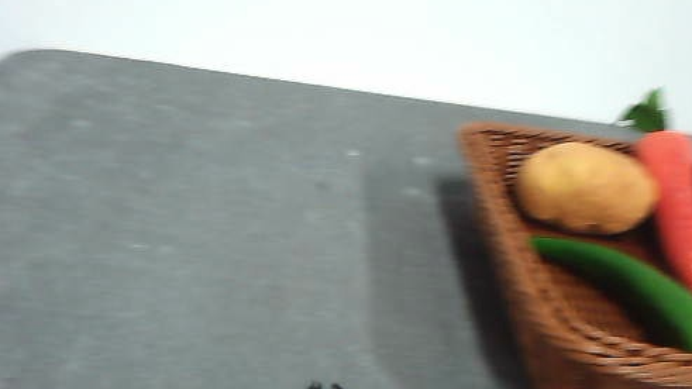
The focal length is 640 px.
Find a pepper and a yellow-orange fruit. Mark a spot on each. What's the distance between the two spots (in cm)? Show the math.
Pepper: pixel (643, 293), depth ≈ 36.2 cm
Yellow-orange fruit: pixel (585, 186), depth ≈ 43.6 cm
Gap in the image plane ≈ 7.1 cm
Depth gap = 43.6 − 36.2 = 7.4 cm
Straight-line distance = √(gap in the image plane² + depth gap²) = √(7.1² + 7.4²) = 10.3 cm
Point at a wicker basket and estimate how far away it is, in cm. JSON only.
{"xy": [555, 348], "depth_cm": 27.2}
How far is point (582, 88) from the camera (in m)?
0.750
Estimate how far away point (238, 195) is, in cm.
46.8
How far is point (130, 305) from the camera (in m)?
0.340
